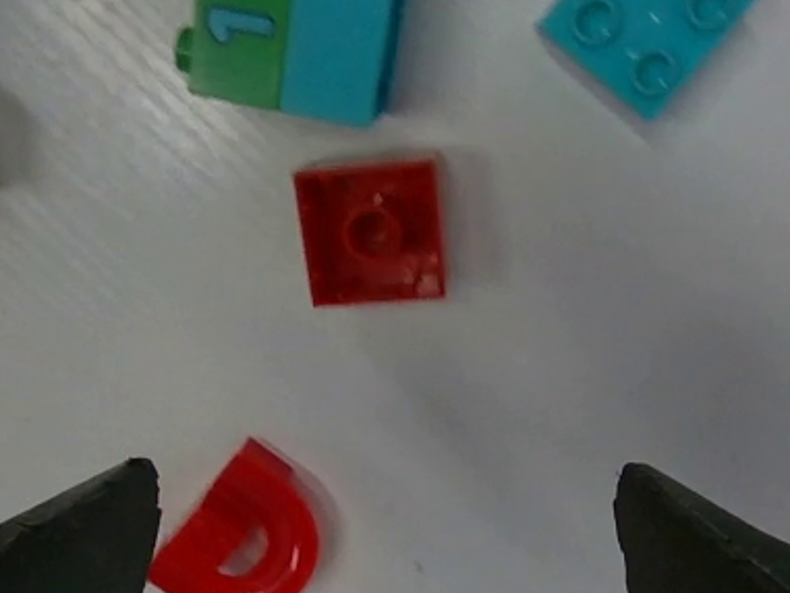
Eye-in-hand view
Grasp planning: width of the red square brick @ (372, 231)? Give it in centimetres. 3.2 centimetres
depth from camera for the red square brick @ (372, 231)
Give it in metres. 0.186 metres
